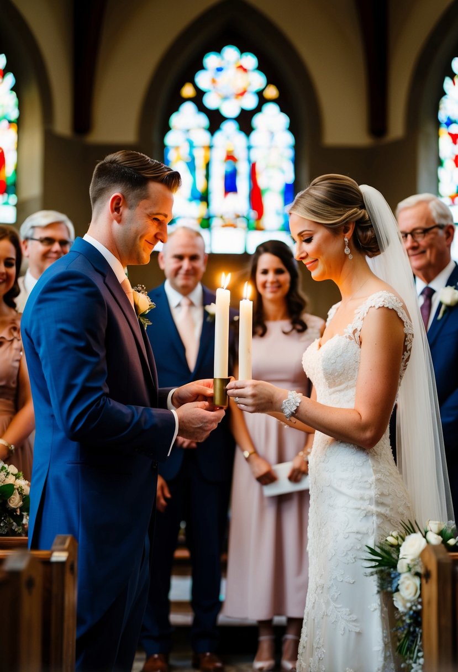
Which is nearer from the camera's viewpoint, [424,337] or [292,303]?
[424,337]

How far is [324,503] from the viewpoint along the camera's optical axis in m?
2.78

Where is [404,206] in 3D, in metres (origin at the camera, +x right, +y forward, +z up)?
(0.94, 4.29, 0.70)

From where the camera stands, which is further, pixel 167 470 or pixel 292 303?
pixel 292 303

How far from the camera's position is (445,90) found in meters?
8.67

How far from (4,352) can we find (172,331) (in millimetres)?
933

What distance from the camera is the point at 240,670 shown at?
418cm

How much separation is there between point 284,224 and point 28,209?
289cm

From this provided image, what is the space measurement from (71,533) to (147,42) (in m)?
7.65

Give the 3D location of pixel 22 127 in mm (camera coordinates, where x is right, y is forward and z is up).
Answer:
(-2217, 8578, 2244)

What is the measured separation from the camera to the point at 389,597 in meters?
2.58

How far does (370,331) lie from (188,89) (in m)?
7.27

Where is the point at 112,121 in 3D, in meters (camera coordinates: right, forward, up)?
(-1.30, 8.91, 2.40)

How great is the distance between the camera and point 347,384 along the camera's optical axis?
2.77 metres

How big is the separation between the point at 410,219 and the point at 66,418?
2.57 m

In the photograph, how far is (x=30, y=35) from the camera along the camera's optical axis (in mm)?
8055

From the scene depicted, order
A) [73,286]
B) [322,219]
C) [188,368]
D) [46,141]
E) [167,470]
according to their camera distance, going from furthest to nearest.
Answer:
[46,141]
[188,368]
[167,470]
[322,219]
[73,286]

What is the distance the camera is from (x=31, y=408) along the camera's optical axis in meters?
3.83

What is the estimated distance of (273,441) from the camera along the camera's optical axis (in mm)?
4316

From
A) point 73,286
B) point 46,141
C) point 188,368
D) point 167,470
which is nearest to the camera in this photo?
point 73,286

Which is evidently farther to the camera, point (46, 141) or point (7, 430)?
point (46, 141)

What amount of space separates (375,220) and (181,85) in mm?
6958

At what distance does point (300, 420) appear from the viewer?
105 inches
